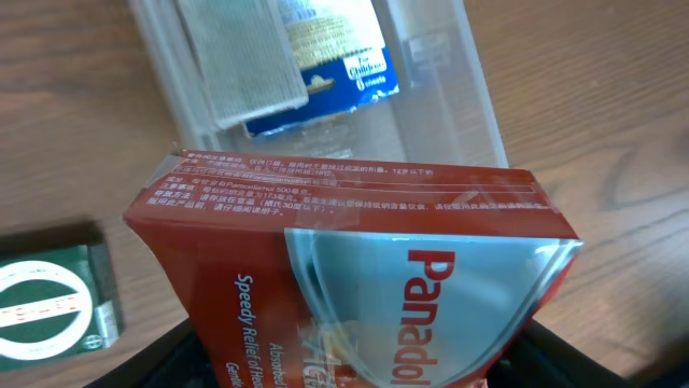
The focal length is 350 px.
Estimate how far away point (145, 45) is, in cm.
21.9
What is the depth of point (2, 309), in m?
0.189
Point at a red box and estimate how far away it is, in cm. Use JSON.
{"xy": [412, 254], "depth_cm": 5.7}
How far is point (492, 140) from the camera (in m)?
0.272
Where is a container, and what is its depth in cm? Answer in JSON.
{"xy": [432, 125], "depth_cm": 26.1}
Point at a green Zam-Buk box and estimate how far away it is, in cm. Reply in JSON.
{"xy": [60, 316], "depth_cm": 19.5}
